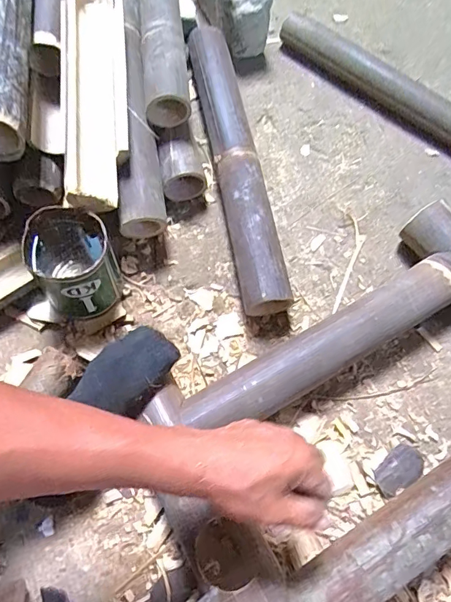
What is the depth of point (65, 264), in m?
0.52
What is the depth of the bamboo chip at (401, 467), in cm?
55.1
